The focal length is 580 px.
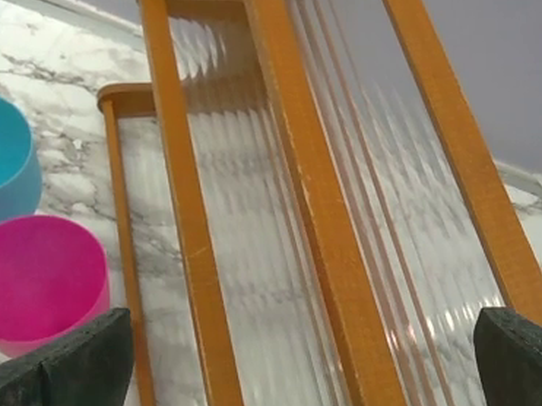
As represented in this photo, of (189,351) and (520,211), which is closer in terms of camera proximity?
(189,351)

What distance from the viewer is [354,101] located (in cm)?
31.4

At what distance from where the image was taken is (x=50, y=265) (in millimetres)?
401

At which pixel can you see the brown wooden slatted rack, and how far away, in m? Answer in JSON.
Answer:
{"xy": [344, 275], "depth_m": 0.236}

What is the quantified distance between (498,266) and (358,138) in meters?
0.096

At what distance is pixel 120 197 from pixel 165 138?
0.476ft

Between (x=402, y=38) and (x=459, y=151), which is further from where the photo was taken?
(x=402, y=38)

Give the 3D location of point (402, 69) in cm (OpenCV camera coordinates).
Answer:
(7.5, -7.6, 32.7)

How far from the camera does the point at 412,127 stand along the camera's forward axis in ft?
1.018

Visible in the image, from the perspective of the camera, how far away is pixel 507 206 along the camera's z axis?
269 millimetres

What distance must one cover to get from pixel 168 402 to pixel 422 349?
0.980 ft

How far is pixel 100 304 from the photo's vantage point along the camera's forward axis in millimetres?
352

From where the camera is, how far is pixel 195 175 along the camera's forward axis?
1.347 feet

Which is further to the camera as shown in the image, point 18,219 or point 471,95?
point 471,95

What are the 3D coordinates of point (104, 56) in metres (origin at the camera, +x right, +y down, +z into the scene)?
(-0.180, -0.159, 0.662)

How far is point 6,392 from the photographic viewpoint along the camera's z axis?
0.093 meters

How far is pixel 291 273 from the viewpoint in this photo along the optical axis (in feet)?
1.804

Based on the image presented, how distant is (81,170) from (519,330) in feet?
1.721
